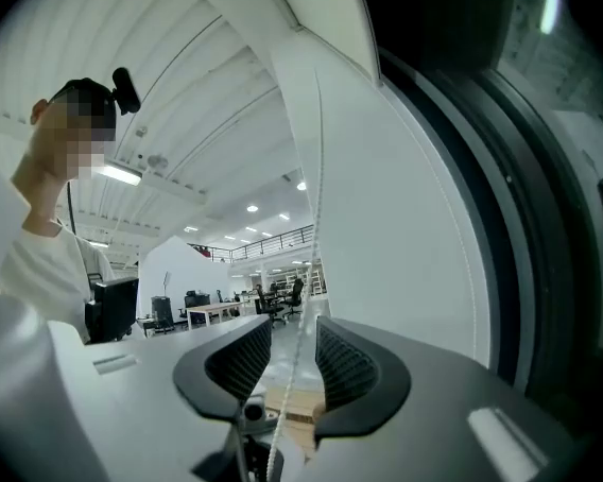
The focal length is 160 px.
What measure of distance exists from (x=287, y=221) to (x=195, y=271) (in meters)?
2.997

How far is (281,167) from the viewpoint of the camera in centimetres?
171.9

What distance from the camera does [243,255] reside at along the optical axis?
4646 millimetres

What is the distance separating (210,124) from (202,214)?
1485 millimetres

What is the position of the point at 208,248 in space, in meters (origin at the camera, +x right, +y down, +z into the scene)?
(-2.831, 0.239, 4.445)

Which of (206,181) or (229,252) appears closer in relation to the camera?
(206,181)

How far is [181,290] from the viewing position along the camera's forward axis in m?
3.592

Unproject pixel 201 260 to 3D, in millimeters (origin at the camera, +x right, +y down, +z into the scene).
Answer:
(-2941, 575, 4195)

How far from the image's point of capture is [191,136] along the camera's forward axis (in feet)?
3.971

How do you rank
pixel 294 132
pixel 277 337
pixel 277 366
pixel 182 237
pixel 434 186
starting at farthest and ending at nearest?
pixel 182 237, pixel 277 337, pixel 277 366, pixel 294 132, pixel 434 186

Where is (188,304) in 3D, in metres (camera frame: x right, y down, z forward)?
(-2.983, 1.677, 3.515)

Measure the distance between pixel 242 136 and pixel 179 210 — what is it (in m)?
1.820

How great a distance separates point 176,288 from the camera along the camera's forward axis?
351.6 centimetres

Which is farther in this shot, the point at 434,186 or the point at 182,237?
the point at 182,237

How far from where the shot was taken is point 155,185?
1.469m

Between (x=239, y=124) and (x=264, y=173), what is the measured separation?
0.625 meters

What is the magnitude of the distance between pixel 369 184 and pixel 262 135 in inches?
65.08

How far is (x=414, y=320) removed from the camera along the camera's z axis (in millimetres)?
173

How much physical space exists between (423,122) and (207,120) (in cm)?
166.1

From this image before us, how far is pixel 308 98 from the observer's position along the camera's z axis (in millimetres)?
307

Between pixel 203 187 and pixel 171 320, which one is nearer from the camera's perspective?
pixel 203 187

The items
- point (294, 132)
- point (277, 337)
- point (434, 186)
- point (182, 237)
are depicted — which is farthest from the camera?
point (182, 237)

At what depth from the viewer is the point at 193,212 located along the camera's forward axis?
220.0cm
